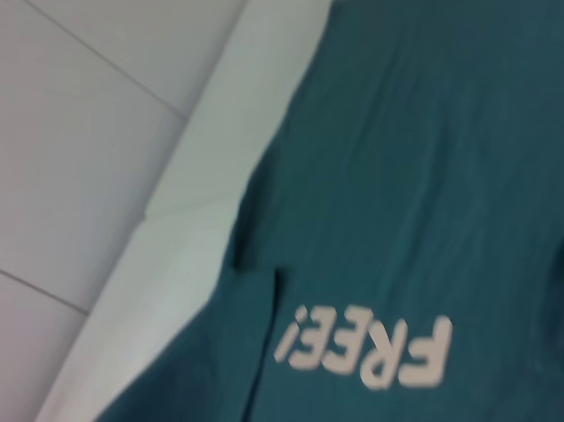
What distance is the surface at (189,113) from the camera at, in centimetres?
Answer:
Approximately 110.6 centimetres.
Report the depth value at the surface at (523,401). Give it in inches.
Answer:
Approximately 12.9 inches.
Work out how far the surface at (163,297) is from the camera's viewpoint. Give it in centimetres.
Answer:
Approximately 75.3 centimetres.
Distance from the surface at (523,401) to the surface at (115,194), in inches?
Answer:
Approximately 31.8 inches.
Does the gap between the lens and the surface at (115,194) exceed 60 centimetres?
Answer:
Yes.
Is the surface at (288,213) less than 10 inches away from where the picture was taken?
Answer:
No.
